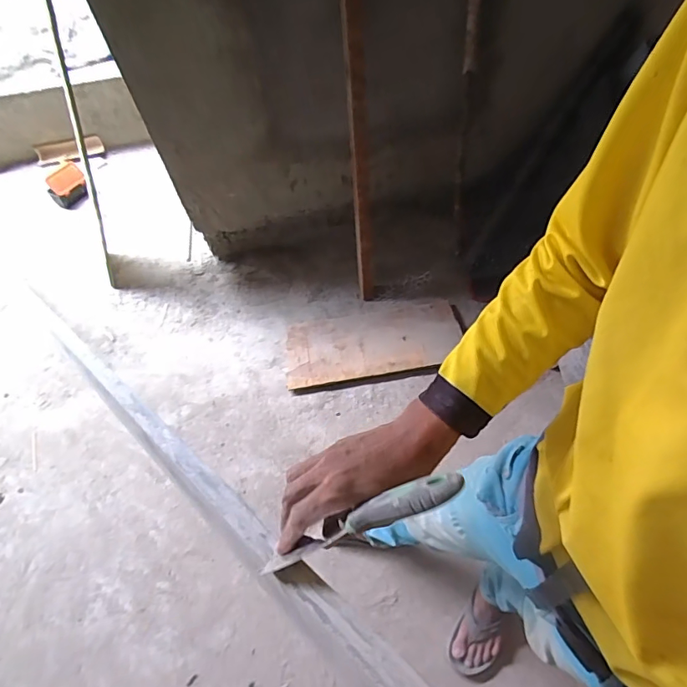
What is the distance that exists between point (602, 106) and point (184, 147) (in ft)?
3.825

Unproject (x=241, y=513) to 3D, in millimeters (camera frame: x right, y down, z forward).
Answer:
(-100, 169, 472)

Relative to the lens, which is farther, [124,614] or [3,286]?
[3,286]

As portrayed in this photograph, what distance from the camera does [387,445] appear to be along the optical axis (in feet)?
1.282

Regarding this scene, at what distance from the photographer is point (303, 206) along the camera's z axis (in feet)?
5.294

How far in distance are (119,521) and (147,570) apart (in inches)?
6.09

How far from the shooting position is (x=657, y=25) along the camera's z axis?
48.50 inches

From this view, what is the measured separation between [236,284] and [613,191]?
1428mm

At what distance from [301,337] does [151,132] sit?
2.239 ft

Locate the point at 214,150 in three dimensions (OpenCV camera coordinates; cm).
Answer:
(-36.0, -54.4, 134.1)

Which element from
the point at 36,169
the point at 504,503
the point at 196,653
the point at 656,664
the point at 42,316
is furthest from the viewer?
the point at 36,169

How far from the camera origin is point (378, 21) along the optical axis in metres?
1.078

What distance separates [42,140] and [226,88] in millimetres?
1172

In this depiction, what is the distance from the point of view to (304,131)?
137.6 cm

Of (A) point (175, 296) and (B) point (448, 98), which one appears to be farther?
(A) point (175, 296)

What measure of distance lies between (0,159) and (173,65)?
1446mm

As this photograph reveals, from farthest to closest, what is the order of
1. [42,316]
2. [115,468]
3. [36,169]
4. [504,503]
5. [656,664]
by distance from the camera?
[36,169]
[42,316]
[115,468]
[504,503]
[656,664]

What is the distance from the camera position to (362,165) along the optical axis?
1398 millimetres

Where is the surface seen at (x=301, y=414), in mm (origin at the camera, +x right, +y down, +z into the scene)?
(-120, 209, 1385)

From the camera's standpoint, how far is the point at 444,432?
393 mm

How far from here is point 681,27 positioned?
227 millimetres

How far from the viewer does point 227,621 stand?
3.702 feet

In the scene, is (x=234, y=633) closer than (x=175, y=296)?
Yes
